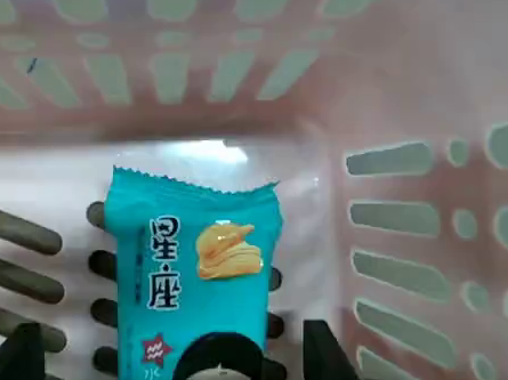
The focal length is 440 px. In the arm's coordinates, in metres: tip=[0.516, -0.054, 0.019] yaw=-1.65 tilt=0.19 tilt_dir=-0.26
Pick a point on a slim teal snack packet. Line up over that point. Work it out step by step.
Slim teal snack packet: pixel (190, 317)
Going straight down, the gripper lands at: (177, 324)
Gap right in the picture ≈ 0.004 m
Gap up in the picture ≈ 0.009 m
Picture right, in the arm's axes = (cos(yaw), sin(yaw)) = (cos(-1.65), sin(-1.65)) = (-0.079, -0.997)
Picture up, in the arm's axes = (-sin(yaw), cos(yaw)) = (0.997, -0.079)
Move = gap right × picture right + gap up × picture up = 0.004 × (-0.079, -0.997) + 0.009 × (0.997, -0.079) = (0.009, -0.005) m
New position = tip + move = (0.516, -0.054) + (0.009, -0.005) = (0.525, -0.059) m
Distance to move = √(0.009² + (-0.005)²) = 0.010 m
Already lined up (within 0.02 m)? 0.010 < 0.02, so yes
